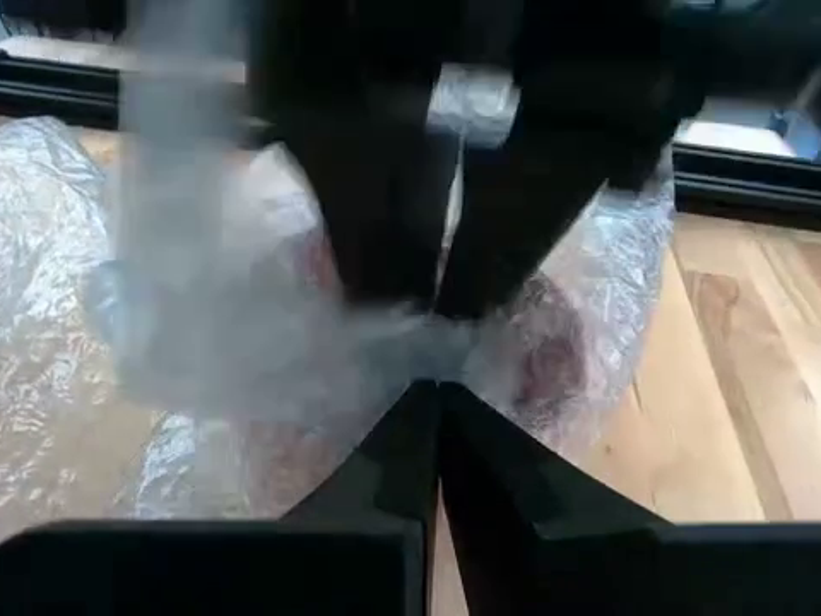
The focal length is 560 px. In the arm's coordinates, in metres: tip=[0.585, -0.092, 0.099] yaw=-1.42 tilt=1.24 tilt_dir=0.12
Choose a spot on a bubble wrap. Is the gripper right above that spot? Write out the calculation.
Bubble wrap: at (413, 349)
Going straight down, the gripper lands at: (404, 613)
Offset right in the picture: about -0.005 m
Offset up in the picture: about 0.018 m
Picture right, in the arm's axes = (cos(yaw), sin(yaw)) = (cos(-1.42), sin(-1.42)) = (0.150, -0.989)
Picture up, in the arm's axes = (-sin(yaw), cos(yaw)) = (0.989, 0.150)
Move = offset right * picture right + offset up * picture up = -0.005 * (0.150, -0.989) + 0.018 * (0.989, 0.150) = (0.017, 0.008) m
New position = tip + move = (0.585, -0.092) + (0.017, 0.008) = (0.602, -0.084) m
Distance to move = sqrt(0.017^2 + 0.008^2) = 0.019 m
Lined up (within 0.02 m)? 0.019 < 0.02, so yes
